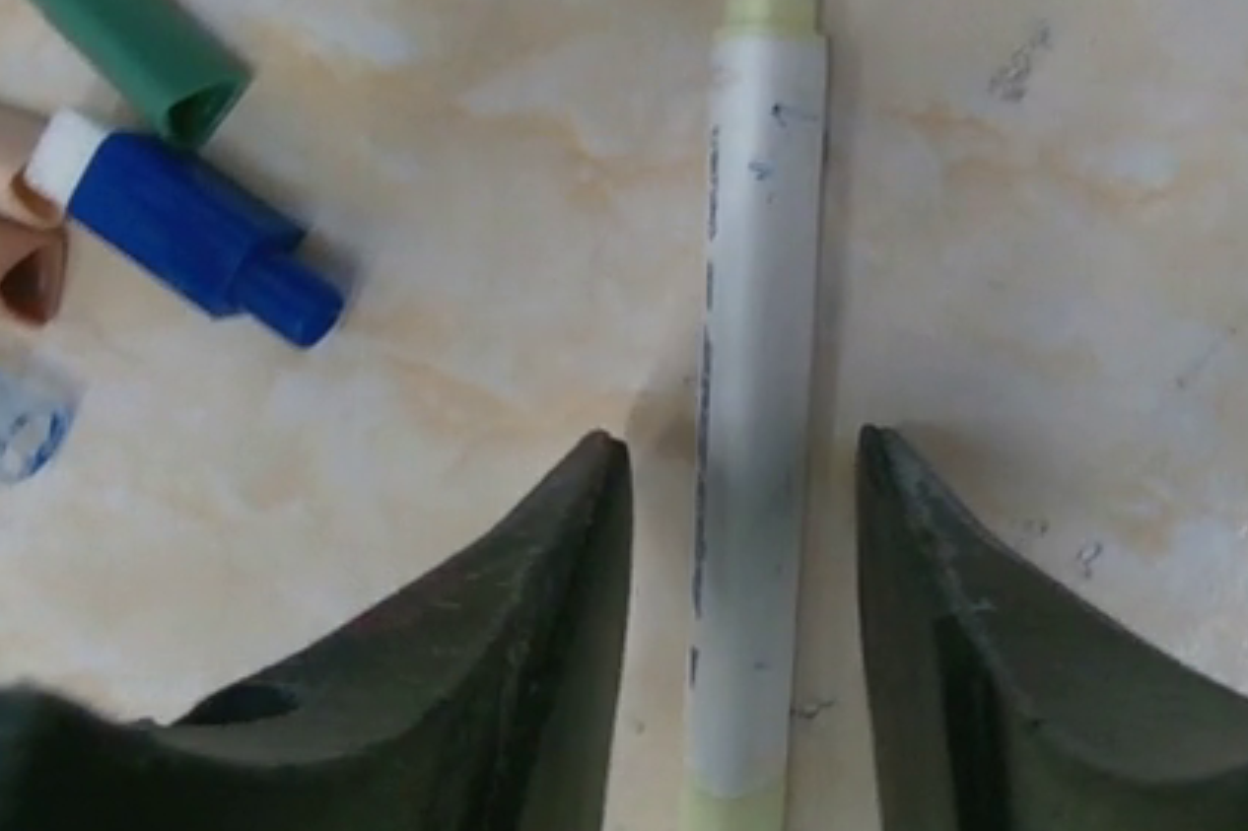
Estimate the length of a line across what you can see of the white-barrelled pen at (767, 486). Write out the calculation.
Real size ≈ 1.3 cm
Opposite edges: (700, 483), (806, 488)
Size in the image = √((806 - 700)² + (488 - 483)²) = 106 px
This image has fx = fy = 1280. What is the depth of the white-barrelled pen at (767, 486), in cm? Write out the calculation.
Distance = focal length · real size / size in the image = 1280 · 1.3 / 106 = 15.7 cm
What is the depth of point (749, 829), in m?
0.156
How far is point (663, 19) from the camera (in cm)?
15.3
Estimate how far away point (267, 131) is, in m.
0.162
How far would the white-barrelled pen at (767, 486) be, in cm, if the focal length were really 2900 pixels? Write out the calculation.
Distance = focal length · real size / size in the image = 2900 · 1.3 / 106 = 35.6 cm
